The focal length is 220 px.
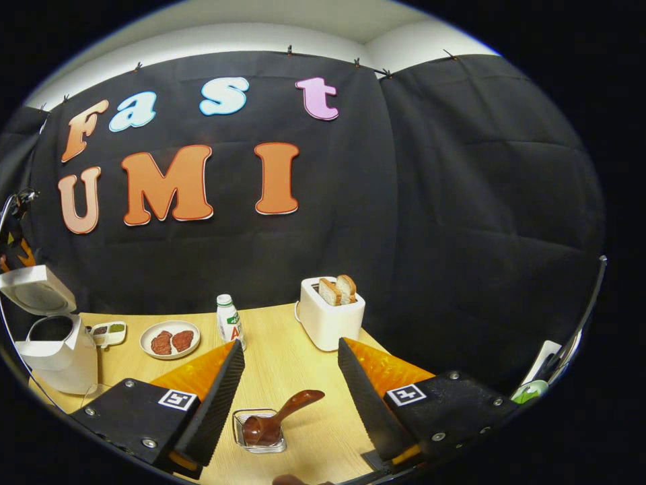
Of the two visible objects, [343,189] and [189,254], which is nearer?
[189,254]

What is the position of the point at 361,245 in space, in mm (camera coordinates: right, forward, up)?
(165, 905, -14)

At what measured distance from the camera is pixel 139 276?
1.979 feet

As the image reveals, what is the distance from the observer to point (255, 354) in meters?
0.476

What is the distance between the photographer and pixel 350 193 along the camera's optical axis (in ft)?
2.779

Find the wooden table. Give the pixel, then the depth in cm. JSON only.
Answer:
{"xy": [284, 363], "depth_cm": 45.0}

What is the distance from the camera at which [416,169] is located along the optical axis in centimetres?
81.4

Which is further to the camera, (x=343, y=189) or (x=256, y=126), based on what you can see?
(x=343, y=189)

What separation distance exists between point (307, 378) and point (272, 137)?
2.762 feet

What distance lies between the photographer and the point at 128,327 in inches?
18.64

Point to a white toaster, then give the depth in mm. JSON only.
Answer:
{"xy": [330, 317], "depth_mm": 463}

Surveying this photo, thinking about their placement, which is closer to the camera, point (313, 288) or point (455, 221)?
point (313, 288)

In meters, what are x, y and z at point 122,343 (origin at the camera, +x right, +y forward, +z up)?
(-0.609, 0.381, -0.368)

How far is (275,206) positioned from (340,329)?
51.1cm

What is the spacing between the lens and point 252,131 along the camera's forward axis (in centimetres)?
64.6

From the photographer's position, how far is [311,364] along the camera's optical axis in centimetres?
45.1

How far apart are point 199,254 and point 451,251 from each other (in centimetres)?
91.4

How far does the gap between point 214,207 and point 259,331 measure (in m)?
0.490

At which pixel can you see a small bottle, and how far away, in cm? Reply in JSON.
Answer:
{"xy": [229, 319], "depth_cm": 43.9}

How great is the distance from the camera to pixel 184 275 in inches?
26.55

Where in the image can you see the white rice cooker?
(58,361)

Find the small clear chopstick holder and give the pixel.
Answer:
(275,446)

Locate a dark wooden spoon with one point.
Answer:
(284, 410)
